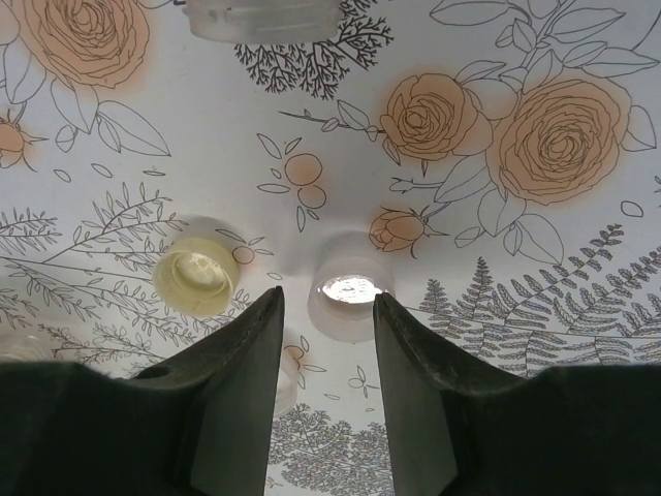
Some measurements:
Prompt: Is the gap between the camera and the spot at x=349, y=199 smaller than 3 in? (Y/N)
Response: N

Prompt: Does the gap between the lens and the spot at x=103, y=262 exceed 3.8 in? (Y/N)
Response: Y

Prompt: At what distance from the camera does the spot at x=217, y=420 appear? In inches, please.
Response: 2.5

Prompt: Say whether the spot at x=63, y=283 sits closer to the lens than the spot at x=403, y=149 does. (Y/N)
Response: N

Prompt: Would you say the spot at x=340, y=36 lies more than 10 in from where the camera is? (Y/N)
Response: N

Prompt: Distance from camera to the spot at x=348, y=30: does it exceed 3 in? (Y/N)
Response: Y

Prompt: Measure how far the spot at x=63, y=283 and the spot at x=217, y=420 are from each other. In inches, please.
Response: 5.6

